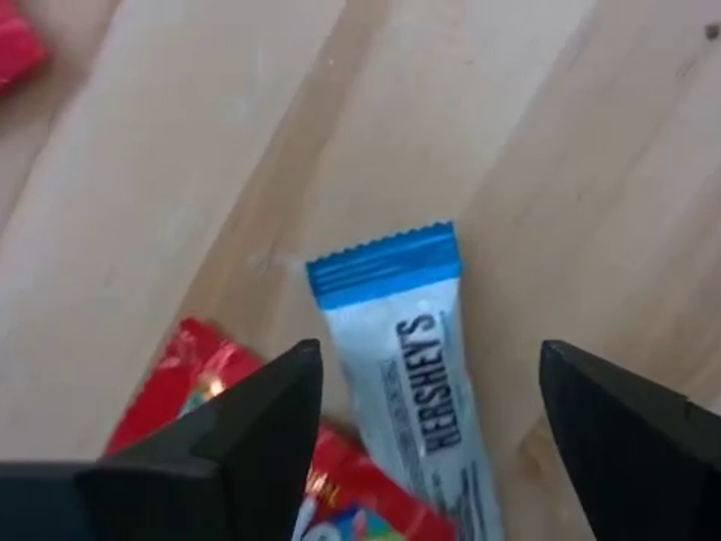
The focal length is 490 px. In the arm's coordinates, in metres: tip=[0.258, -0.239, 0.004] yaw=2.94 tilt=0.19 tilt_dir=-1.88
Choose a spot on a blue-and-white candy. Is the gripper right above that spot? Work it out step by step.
Blue-and-white candy: pixel (407, 376)
Where the gripper would land: (433, 360)
Offset right in the picture ≈ -0.007 m
Offset up in the picture ≈ -0.002 m
Picture right, in the arm's axes = (cos(yaw), sin(yaw)) = (cos(2.94), sin(2.94)) = (-0.980, 0.200)
Picture up, in the arm's axes = (-sin(yaw), cos(yaw)) = (-0.200, -0.980)
Move = offset right × picture right + offset up × picture up = -0.007 × (-0.980, 0.200) + (-0.002) × (-0.200, -0.980) = (0.007, 0.001) m
New position = tip + move = (0.258, -0.239) + (0.007, 0.001) = (0.265, -0.238) m
Length of the move = √(0.007² + 0.001²) = 0.007 m
Lined up (within 0.02 m)? 0.007 < 0.02, so yes
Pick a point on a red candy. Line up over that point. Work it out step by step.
Red candy: pixel (171, 388)
Where the gripper would land: (433, 360)
Offset right in the picture ≈ -0.062 m
Offset up in the picture ≈ -0.008 m
Picture right, in the arm's axes = (cos(yaw), sin(yaw)) = (cos(2.94), sin(2.94)) = (-0.980, 0.200)
Picture up, in the arm's axes = (-sin(yaw), cos(yaw)) = (-0.200, -0.980)
Move = offset right × picture right + offset up × picture up = -0.062 × (-0.980, 0.200) + (-0.008) × (-0.200, -0.980) = (0.062, -0.005) m
New position = tip + move = (0.258, -0.239) + (0.062, -0.005) = (0.320, -0.244) m
Length of the move = √(0.062² + (-0.005)²) = 0.062 m
Lined up before the move (within 0.02 m)? 0.062 ≥ 0.02, so no
